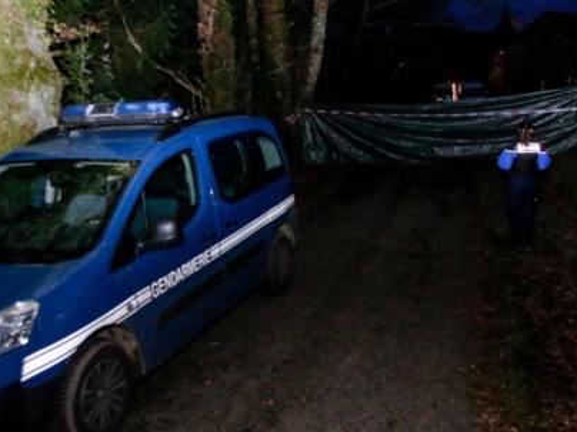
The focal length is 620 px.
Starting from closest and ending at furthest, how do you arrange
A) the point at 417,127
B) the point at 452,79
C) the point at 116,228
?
the point at 116,228, the point at 417,127, the point at 452,79

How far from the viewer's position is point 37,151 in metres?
5.10

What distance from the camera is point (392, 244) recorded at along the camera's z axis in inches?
350

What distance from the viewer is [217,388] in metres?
4.89

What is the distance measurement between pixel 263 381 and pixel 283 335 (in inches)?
35.2

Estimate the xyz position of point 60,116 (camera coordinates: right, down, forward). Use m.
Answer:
(-2.15, -0.95, 5.93)

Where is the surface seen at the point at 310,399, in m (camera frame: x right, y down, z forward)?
(0.17, 1.37, 4.68)

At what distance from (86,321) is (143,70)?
7.97m

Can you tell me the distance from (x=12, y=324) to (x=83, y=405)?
75cm

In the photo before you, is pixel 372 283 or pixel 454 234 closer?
pixel 372 283

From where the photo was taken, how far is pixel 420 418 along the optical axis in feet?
14.4

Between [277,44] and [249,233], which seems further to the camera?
[277,44]

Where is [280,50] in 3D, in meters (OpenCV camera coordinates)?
(-0.20, -4.27, 15.95)

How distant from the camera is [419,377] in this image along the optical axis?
4.99 metres

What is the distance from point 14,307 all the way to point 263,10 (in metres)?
13.6

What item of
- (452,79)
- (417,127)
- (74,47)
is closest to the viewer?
(74,47)

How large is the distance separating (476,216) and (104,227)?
7562mm

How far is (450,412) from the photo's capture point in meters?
4.45

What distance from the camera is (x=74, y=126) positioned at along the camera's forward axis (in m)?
5.74

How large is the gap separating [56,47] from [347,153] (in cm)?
780

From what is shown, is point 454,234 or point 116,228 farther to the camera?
point 454,234

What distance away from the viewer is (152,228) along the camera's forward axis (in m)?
4.41

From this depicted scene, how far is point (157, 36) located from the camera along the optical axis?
1112 cm
